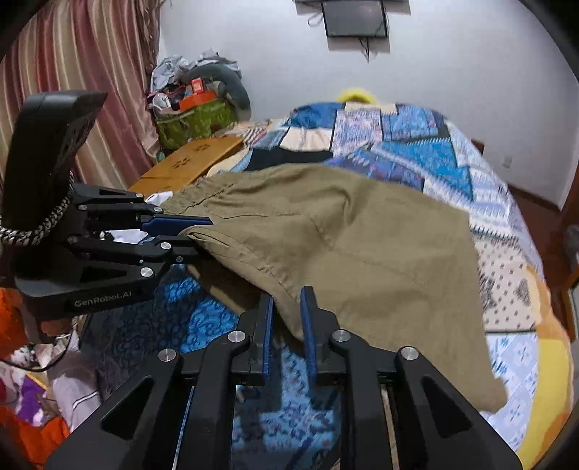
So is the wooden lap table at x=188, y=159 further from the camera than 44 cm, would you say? Yep.
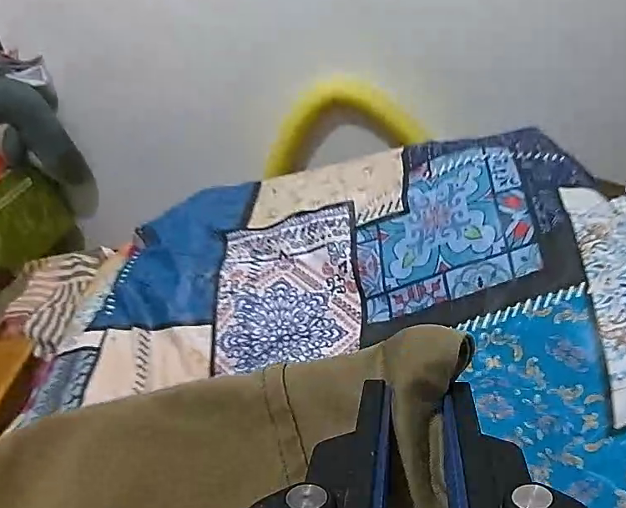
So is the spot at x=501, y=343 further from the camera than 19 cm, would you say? Yep.
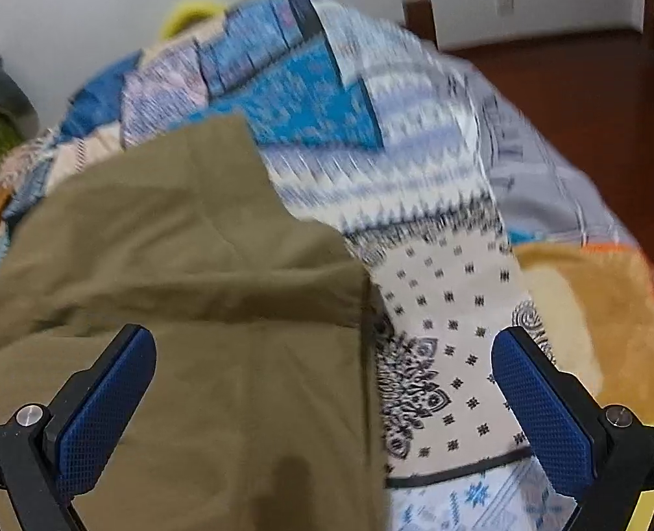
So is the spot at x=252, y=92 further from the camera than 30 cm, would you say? Yep.
